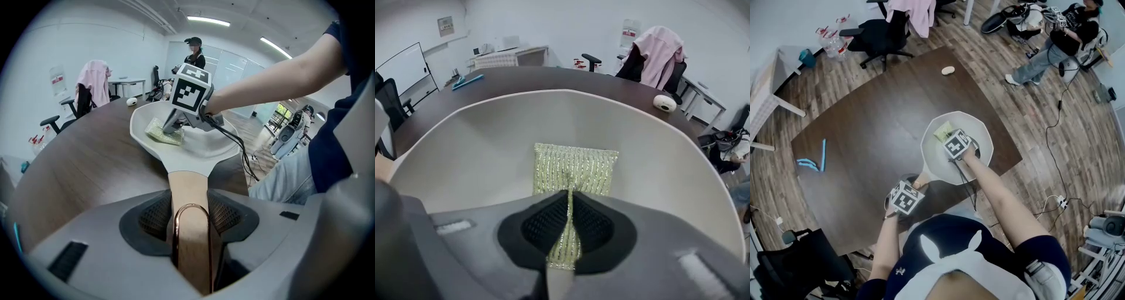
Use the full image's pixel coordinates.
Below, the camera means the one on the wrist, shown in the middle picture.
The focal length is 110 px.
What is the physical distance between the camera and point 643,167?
9.5cm

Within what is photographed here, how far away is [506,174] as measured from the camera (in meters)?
0.135

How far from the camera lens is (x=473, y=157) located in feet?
0.363

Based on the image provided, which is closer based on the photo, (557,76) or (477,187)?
(477,187)

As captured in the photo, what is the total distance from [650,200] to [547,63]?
270.3cm

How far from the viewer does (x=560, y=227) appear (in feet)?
0.335

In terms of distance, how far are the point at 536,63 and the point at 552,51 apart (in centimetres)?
43.8

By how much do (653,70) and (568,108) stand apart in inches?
36.32

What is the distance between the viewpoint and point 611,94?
0.285 metres

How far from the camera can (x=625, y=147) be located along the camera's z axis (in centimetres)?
10.2

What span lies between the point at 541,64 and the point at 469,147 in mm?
2575

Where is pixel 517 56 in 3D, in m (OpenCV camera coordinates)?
(-0.690, -1.356, 1.237)

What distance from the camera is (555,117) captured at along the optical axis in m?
0.112

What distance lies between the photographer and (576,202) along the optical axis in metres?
0.101

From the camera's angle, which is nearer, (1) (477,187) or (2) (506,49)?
(1) (477,187)

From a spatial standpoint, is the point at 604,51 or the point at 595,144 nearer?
the point at 595,144

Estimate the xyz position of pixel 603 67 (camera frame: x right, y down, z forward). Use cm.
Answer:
(75.7, -153.0, 164.6)
